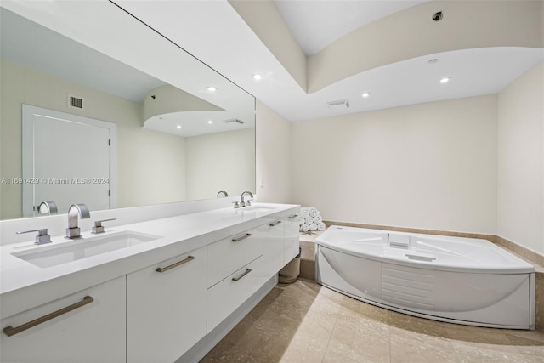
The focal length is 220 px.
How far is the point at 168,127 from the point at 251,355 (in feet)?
5.58

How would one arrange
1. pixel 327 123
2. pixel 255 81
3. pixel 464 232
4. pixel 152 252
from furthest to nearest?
1. pixel 327 123
2. pixel 464 232
3. pixel 255 81
4. pixel 152 252

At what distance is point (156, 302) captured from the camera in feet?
2.92

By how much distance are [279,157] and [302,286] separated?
1.70 m

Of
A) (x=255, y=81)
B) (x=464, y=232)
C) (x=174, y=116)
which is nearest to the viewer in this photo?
(x=174, y=116)

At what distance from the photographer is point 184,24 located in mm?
1388

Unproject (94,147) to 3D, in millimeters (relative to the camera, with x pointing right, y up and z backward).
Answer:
(-958, 184, -1203)

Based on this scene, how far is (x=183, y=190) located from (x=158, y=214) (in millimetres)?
282

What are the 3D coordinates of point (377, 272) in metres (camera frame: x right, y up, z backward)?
(1.00, -0.86, -2.11)

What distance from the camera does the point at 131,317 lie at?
0.80 metres

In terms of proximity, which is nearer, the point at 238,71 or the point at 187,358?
the point at 187,358

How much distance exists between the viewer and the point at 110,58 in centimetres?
129

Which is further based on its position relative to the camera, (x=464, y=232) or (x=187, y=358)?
(x=464, y=232)

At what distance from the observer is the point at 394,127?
2.95 m

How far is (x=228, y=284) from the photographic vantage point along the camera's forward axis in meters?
1.31

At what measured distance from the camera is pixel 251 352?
1.53 meters

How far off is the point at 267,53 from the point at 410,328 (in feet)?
8.09

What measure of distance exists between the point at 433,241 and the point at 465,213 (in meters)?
0.50

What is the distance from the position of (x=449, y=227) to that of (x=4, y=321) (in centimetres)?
351

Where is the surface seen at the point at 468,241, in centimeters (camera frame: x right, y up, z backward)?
(221, -67, -249)

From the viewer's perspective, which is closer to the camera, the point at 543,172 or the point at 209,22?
the point at 209,22

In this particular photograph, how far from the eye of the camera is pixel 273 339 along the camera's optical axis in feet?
5.45

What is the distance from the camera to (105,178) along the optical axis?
125 centimetres
